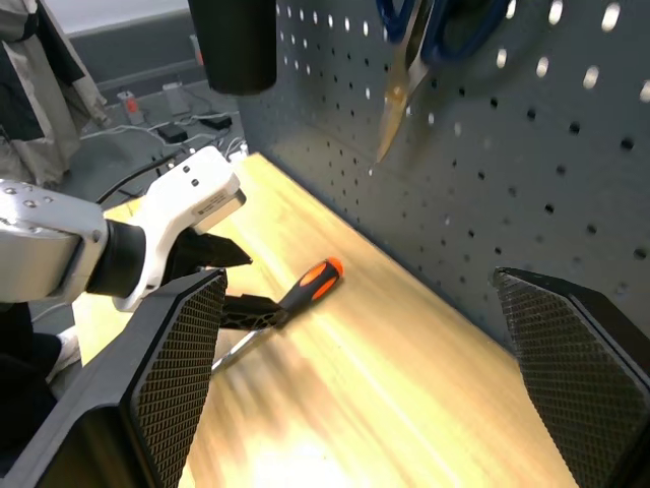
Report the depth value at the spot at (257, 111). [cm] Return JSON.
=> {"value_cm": 55.1}
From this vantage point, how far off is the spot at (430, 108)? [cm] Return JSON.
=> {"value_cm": 26.6}
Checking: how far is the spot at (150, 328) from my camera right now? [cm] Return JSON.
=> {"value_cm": 7.0}
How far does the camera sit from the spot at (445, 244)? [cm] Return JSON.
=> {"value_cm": 31.7}
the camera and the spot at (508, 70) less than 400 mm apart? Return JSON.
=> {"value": true}
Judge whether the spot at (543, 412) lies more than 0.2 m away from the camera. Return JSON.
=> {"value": false}
